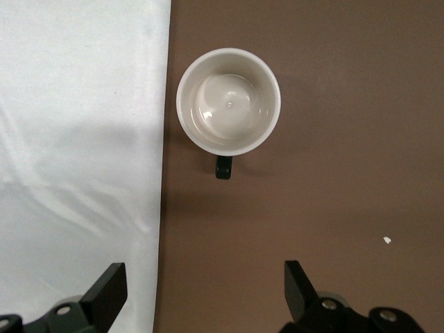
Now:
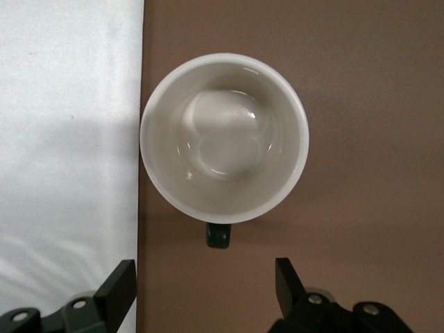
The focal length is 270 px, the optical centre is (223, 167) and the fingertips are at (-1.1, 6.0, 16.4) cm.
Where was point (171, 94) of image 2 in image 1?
[193, 76]
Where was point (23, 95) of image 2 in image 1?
[79, 76]
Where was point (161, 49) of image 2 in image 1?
[182, 44]
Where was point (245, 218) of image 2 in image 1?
[238, 152]
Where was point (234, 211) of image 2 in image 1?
[234, 149]
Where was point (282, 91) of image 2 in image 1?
[265, 71]
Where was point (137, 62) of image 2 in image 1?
[165, 53]
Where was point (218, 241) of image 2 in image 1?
[223, 174]
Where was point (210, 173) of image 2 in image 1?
[216, 134]
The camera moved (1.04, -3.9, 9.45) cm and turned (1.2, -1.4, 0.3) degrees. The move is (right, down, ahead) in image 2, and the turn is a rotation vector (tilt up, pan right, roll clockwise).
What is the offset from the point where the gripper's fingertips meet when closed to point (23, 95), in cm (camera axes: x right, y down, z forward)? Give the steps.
Match in image 1: (79, 76)
Lens distortion: small
With the camera's turn undone = (79, 76) rotated by (-1.2, 1.4, -0.3) degrees = (88, 84)
Disparity in x = 88 - 23 = 65 px
Pixels from centre = 88 - 223 = -135 px
Depth = (focal length × move right - pixels from centre × move ahead) / disparity = (270 × 1.04 - (-135) × 9.45) / 65 = (280.8 - (-1275.75)) / 65 = 1556.55 / 65 = 23.9 cm
Right of the camera ≈ -17.9 cm
Down from the camera ≈ -6.5 cm
Offset = (right, down, depth) - fingertips = (-17.9, -6.5, 23.9) - (-1.1, 6.0, 16.4) = (-16.8, -12.5, 7.5) cm
If I closed now, would that point be between the fingertips? no
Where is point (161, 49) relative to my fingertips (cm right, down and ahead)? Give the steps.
Match in image 1: (182, 44)
Lens distortion: small
With the camera's turn undone = (182, 44) rotated by (-1.2, 1.4, -0.3) degrees = (188, 51)
Disparity in x = 188 - 161 = 27 px
Pixels from centre = 188 - 223 = -35 px
Depth = (focal length × move right - pixels from centre × move ahead) / disparity = (270 × 1.04 - (-35) × 9.45) / 27 = (280.8 - (-330.75)) / 27 = 611.55 / 27 = 22.6 cm
Right of the camera = (x - centre x) × depth / focal length = (161 - 223) × 22.6 / 270 = -5.2 cm
Down from the camera = (y - centre y) × depth / focal length = (49 - 167) × 22.6 / 270 = -9.9 cm
Offset = (right, down, depth) - fingertips = (-5.2, -9.9, 22.6) - (-1.1, 6.0, 16.4) = (-4.1, -15.9, 6.2) cm
If I closed now, would that point be between the fingertips? no
